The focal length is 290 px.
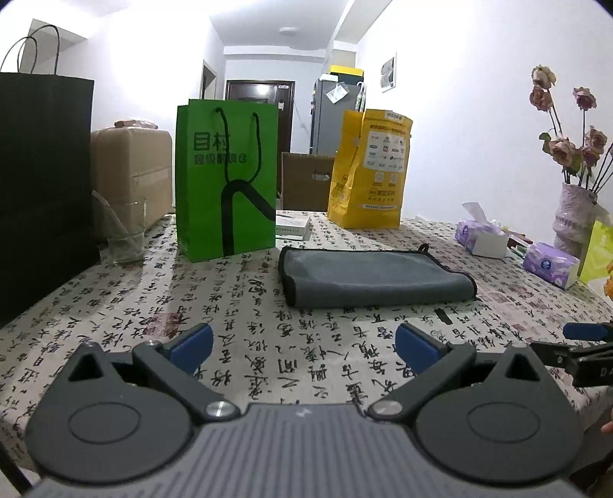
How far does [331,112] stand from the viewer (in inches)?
117.63

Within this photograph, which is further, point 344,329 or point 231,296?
point 231,296

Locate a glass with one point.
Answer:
[123,234]

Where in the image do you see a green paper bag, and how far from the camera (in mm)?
(226, 180), 443 mm

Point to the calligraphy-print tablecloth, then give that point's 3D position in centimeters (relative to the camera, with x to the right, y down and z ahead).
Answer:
[268,337], at (-3.8, 8.6, 29.2)

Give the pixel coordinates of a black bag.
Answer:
(42, 192)

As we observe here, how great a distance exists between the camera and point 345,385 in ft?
0.765

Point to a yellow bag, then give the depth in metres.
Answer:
(370, 169), 0.653 metres

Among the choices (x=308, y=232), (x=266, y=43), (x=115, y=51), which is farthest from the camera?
(x=266, y=43)

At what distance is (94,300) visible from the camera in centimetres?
30.7

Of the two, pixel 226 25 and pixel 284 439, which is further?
pixel 226 25

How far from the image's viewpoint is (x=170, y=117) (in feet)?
7.881

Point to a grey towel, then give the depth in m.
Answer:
[374, 278], 0.405 m

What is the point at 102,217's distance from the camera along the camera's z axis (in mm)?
396

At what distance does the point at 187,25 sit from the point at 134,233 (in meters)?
3.133

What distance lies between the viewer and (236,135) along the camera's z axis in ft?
1.418

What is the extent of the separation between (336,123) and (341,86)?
1.523ft

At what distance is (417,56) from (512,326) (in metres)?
2.039

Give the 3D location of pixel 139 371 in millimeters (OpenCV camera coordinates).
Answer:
(-54, 38, 77)

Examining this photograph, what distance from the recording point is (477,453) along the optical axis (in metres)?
0.038

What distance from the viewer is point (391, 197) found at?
2.306ft

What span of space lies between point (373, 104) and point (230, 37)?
2642 mm

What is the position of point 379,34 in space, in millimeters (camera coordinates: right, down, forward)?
(781, -2308, 2246)
